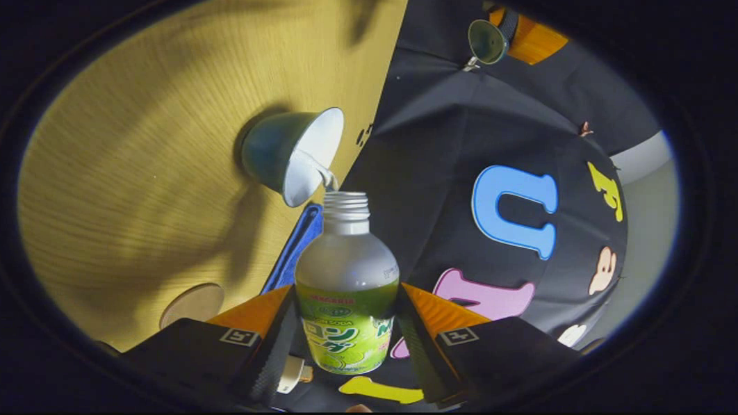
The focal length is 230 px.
| point (310, 336) depth (from camera) | 12.4 centimeters. |
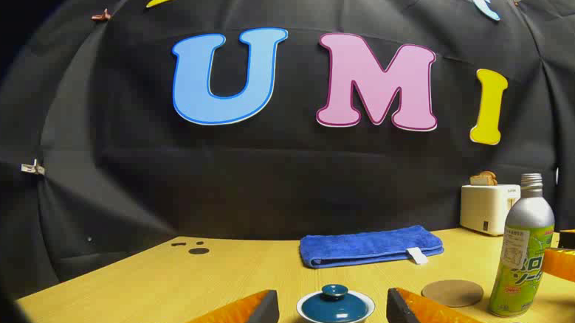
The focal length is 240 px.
| point (280, 179) depth (from camera) | 59.4 centimeters. |
